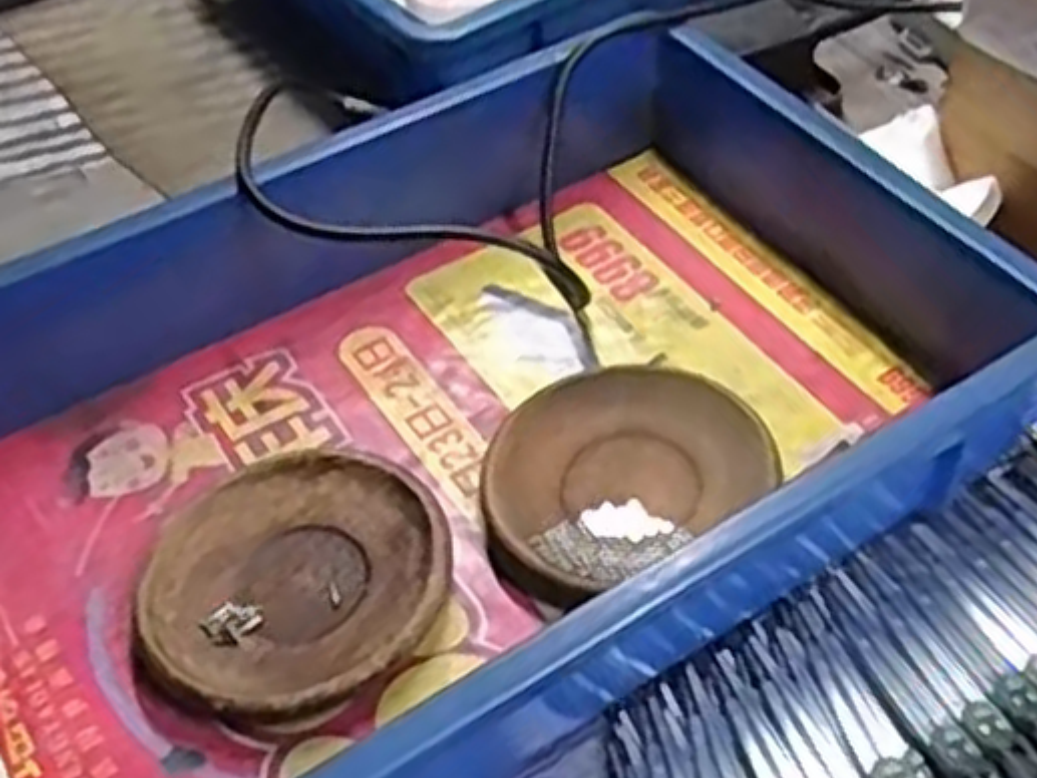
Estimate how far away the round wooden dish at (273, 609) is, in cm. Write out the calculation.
Endpoints: (134, 591), (451, 591)
Actual size ≈ 12.0 cm
Size in the image = 451 - 134 = 317 px
Focal length ≈ 1280 px
Depth = focal length · actual size / size in the image = 1280 · 12.0 / 317 = 48.5 cm
